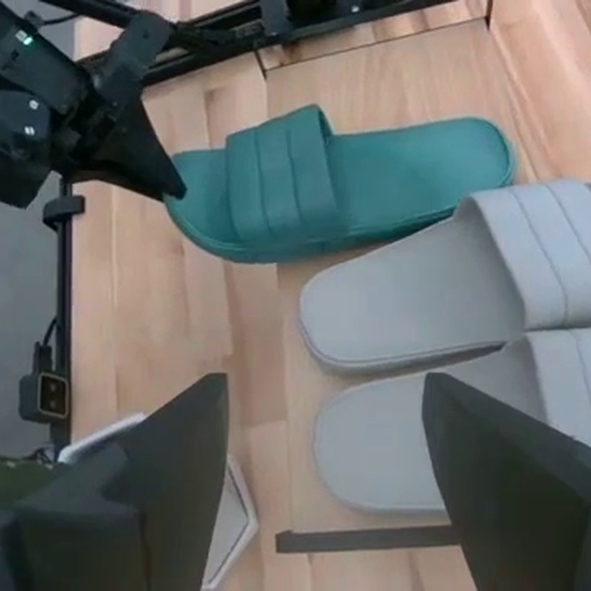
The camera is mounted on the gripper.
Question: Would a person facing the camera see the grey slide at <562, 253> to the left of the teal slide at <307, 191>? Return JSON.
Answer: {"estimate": "yes"}

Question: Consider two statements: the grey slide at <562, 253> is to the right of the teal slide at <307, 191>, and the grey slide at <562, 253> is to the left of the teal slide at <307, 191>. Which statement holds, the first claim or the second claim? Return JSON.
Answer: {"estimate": "the first claim"}

